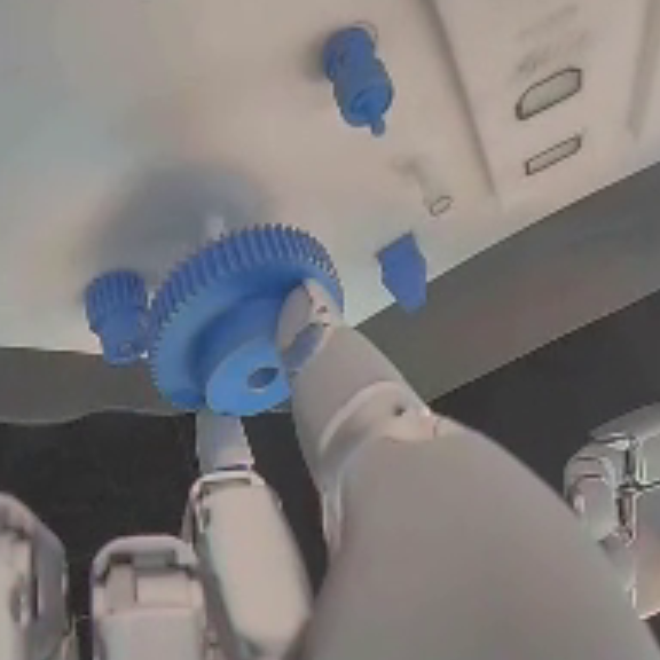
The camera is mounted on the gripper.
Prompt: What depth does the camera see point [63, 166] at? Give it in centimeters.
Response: about 10.8 centimeters

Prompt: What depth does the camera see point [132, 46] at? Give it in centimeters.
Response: about 9.2 centimeters

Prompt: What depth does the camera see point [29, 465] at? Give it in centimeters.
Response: about 58.6 centimeters

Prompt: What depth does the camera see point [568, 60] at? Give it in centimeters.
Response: about 12.9 centimeters

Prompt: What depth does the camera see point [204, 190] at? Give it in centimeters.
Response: about 14.2 centimeters

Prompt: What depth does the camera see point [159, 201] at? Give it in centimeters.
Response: about 13.6 centimeters

